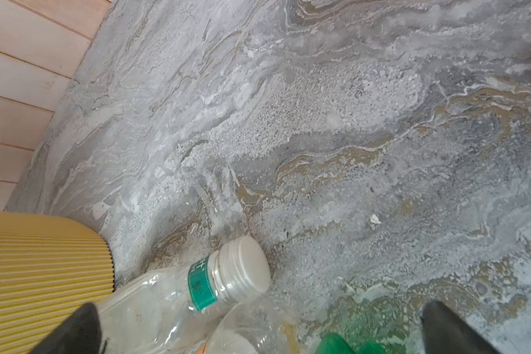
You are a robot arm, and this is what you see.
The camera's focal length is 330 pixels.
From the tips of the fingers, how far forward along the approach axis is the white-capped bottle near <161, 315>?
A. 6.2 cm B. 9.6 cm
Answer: B
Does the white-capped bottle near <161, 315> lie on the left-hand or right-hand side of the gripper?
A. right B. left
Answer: B
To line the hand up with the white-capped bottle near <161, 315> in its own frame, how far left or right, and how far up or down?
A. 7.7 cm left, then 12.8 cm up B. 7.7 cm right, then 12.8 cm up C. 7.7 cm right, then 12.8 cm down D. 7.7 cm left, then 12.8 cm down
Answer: D
